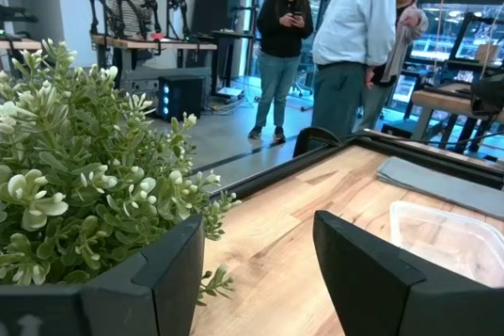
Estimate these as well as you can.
**Question:** left shift needed to align gripper with the plant? Reply YES or NO.
**Answer:** YES

